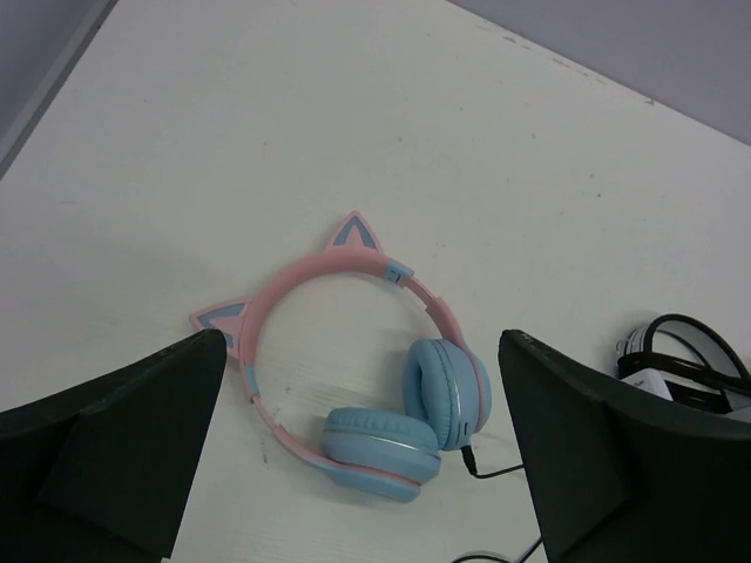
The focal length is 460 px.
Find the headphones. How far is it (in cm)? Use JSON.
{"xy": [379, 452], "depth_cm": 30.5}
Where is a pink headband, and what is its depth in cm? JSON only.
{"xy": [353, 249], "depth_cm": 39.8}
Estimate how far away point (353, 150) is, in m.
0.464
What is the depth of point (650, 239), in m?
0.549
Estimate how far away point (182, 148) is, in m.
0.410
